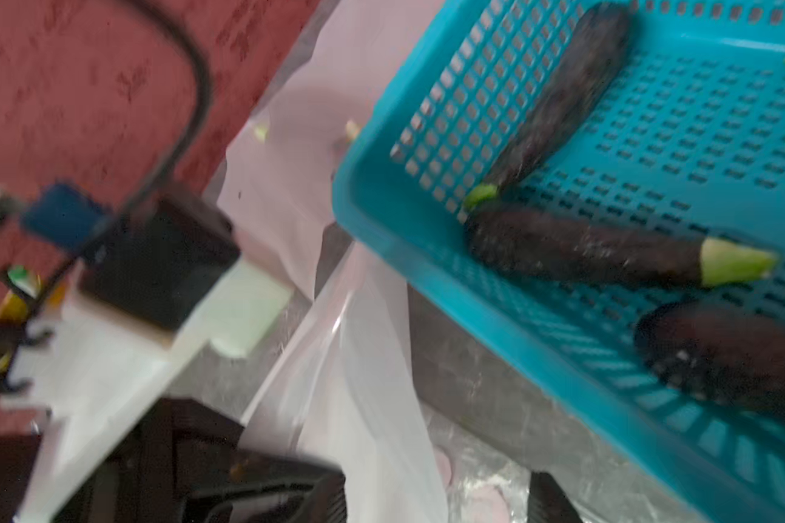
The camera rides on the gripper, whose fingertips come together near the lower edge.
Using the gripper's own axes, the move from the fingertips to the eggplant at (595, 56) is 4 in right, 3 in up and 9 in forward.
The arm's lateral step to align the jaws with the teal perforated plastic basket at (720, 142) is 6 in right.
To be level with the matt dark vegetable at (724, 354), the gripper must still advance 3 in.
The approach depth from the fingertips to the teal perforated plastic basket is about 7 in.
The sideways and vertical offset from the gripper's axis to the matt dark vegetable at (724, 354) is 5 in right and 1 in down.
